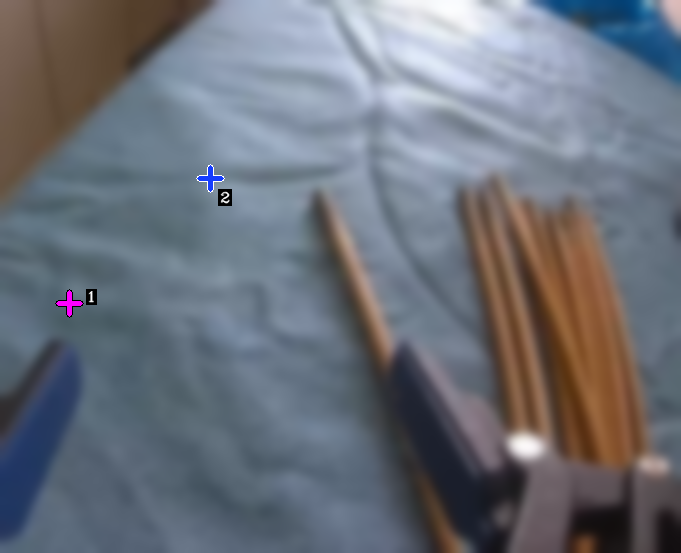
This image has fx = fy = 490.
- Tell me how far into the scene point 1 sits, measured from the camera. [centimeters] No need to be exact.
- 17 centimetres
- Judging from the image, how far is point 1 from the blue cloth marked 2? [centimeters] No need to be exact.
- 9 centimetres
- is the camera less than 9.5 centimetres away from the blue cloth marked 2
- no
